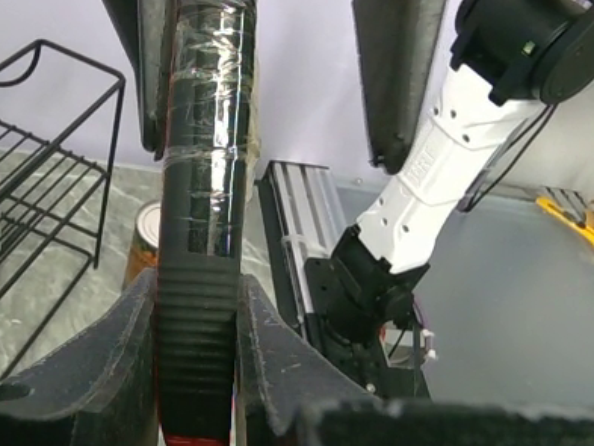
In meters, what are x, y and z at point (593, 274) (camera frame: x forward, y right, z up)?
(0.940, 0.440, -0.077)

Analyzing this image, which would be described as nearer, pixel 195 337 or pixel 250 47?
pixel 195 337

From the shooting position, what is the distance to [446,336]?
2.425 feet

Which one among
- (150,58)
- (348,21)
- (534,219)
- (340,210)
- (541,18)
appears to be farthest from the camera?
(534,219)

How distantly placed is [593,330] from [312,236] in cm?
40.1

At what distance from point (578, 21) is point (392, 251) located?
24.0cm

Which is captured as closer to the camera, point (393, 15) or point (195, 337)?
point (195, 337)

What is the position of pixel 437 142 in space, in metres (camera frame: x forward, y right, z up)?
(0.499, 0.113, 0.066)

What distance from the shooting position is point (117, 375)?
0.080m

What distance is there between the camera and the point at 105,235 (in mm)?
673

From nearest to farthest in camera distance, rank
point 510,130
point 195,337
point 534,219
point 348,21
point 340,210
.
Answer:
point 195,337
point 510,130
point 348,21
point 340,210
point 534,219

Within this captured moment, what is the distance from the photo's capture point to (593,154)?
3.422 feet

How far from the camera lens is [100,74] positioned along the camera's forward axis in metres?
0.713

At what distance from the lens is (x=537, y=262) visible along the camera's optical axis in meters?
0.915

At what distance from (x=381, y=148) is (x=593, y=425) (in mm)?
109

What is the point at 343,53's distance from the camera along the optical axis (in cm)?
76.5

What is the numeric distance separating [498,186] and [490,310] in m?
0.294

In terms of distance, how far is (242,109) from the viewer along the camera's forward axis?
0.122m

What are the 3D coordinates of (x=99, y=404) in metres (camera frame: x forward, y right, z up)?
(0.067, -0.023, -0.021)

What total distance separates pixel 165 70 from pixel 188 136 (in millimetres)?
17

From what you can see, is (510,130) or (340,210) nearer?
(510,130)

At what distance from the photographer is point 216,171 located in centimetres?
11.8

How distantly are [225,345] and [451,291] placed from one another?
74.0 cm
